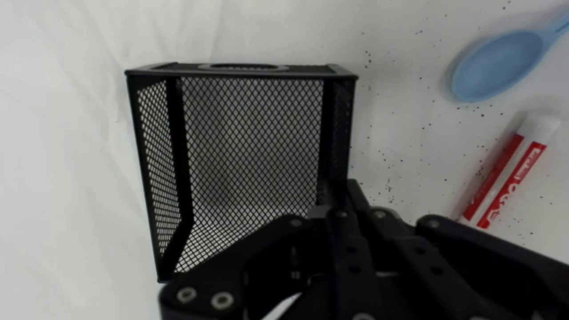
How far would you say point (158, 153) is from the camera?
18.1cm

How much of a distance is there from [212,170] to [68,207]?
0.117m

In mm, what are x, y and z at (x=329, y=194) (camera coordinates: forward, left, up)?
(156, -22, -16)

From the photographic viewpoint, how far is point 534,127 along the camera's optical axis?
0.205 m

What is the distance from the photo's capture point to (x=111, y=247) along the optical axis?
0.842ft

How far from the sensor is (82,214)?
24.6 centimetres

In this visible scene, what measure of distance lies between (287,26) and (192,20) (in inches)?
2.22

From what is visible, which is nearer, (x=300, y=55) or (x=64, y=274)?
(x=300, y=55)

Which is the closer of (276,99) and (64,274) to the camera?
(276,99)

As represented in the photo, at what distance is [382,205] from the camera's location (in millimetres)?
234

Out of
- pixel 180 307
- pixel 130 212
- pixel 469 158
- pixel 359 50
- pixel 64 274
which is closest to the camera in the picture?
pixel 180 307

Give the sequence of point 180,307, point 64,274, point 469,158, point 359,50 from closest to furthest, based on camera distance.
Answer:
1. point 180,307
2. point 359,50
3. point 469,158
4. point 64,274

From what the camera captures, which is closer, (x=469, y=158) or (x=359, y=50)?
(x=359, y=50)

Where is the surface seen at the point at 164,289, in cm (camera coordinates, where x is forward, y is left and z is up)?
(8.7, 3.2, -3.4)

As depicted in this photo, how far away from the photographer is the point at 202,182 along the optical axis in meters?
0.230

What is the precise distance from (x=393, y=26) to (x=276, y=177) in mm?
120

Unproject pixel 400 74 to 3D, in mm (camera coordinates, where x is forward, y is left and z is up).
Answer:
(200, -72, 54)

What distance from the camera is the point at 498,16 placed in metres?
0.186

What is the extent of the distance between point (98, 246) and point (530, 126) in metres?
0.318

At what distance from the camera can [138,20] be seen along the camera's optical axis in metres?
0.194

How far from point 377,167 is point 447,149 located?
0.047 metres

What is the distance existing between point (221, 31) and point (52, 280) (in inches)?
9.72

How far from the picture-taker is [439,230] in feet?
0.378
